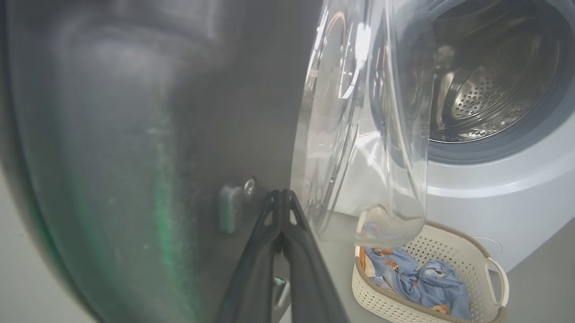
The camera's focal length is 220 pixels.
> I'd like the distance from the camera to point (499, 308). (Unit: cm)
approximately 36.6 cm
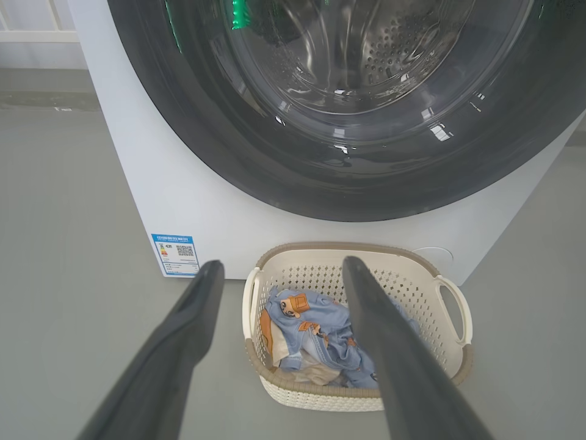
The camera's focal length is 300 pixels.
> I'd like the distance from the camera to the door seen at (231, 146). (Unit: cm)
approximately 34.2 cm
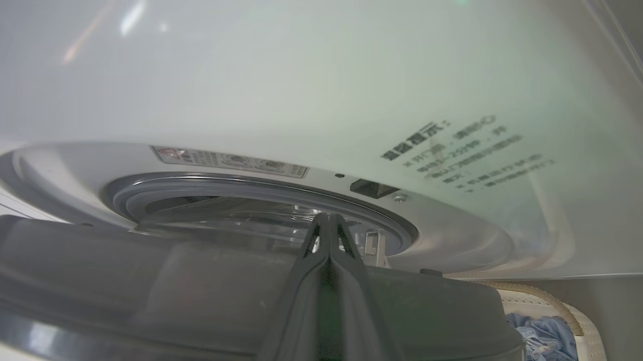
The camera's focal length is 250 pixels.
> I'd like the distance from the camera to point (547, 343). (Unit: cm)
approximately 34.5 cm
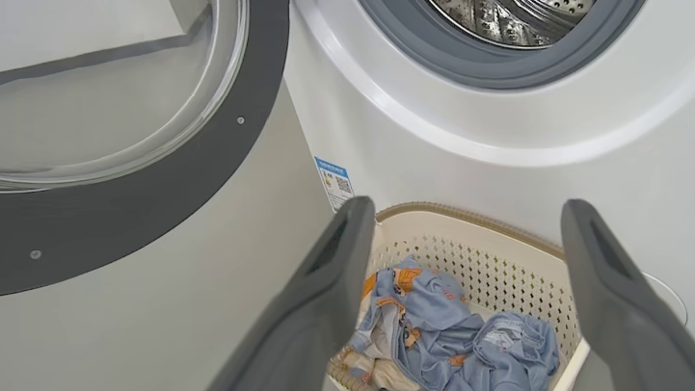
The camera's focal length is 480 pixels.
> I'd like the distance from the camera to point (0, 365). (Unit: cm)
approximately 71.2 cm
